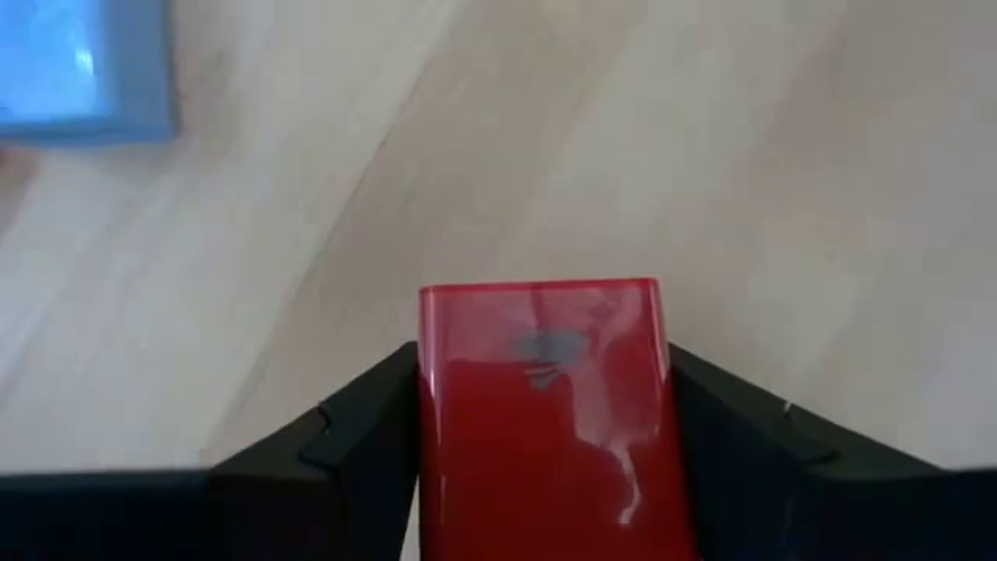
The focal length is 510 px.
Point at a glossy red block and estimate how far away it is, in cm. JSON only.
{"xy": [552, 483], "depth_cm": 7.8}
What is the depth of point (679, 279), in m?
0.142
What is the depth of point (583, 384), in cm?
8.1
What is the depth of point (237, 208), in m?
0.154
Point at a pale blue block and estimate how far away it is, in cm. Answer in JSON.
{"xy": [84, 47], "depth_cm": 12.9}
